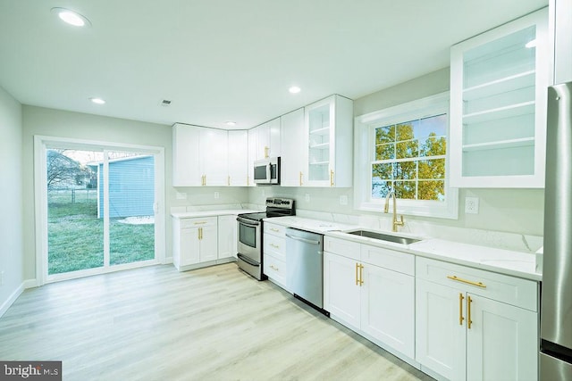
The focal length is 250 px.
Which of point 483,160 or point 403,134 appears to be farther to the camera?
point 403,134

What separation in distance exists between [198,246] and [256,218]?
1.16 meters

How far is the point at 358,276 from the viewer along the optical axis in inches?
91.0

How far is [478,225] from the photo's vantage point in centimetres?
209

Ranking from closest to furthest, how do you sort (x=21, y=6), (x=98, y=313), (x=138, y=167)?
(x=21, y=6), (x=98, y=313), (x=138, y=167)

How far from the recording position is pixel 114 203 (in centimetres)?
418

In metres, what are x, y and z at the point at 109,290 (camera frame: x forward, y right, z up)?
(3.41, -2.40, -1.36)

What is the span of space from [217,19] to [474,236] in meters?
2.59

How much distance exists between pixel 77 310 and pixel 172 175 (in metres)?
2.38

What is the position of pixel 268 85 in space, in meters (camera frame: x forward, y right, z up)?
(2.77, -0.19, 1.17)

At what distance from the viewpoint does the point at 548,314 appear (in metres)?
1.20

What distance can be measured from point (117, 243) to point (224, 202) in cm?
196

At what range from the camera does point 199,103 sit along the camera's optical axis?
3363mm

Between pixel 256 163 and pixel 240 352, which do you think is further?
pixel 256 163

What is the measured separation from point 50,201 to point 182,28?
11.9ft

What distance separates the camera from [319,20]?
169cm

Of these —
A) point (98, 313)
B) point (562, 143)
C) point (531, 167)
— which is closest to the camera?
point (562, 143)

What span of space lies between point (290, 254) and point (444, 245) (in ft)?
5.63

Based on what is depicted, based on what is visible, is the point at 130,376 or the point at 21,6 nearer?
the point at 21,6

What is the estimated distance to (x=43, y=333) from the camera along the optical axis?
2410 mm

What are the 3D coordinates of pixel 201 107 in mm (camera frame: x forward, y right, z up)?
(3516, -1187, 1168)

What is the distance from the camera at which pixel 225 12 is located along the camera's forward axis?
1.62 metres

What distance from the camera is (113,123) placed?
13.3 ft
